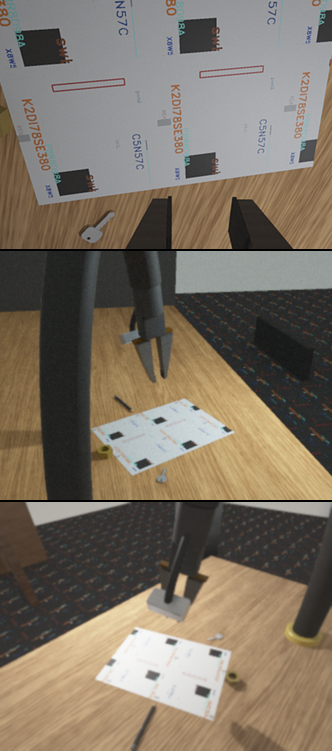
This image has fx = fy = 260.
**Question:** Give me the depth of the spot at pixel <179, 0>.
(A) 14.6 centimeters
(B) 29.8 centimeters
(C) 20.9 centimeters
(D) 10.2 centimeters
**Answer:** C

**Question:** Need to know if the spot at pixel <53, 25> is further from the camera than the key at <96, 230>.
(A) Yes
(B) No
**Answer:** B

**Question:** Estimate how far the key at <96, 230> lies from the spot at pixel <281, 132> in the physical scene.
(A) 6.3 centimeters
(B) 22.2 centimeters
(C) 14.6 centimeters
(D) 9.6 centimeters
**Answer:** B

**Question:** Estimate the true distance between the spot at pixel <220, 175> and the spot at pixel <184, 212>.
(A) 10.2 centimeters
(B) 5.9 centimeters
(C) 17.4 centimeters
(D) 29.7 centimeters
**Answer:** B

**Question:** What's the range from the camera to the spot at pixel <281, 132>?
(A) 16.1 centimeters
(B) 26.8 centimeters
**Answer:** B

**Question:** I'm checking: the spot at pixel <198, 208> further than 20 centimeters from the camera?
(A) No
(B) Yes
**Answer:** B

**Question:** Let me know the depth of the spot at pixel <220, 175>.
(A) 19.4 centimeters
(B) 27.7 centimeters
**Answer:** B

